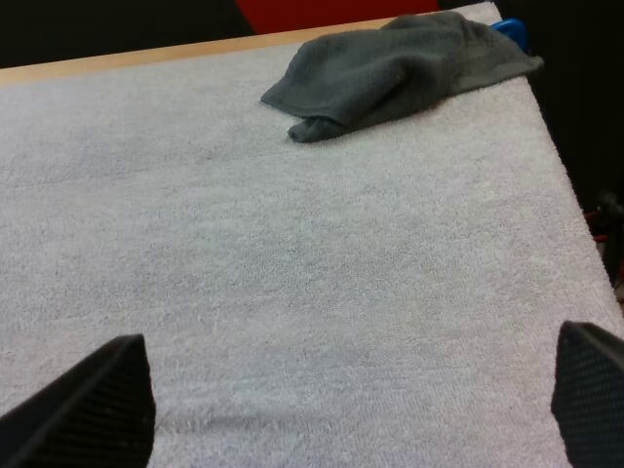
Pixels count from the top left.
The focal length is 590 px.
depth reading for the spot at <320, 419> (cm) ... 35.3
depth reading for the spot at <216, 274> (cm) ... 44.7
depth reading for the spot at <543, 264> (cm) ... 40.7
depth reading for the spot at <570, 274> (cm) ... 39.9
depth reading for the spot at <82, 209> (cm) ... 52.4
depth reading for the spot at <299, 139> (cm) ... 54.0
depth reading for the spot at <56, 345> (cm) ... 42.2
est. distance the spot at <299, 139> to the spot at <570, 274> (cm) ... 26.0
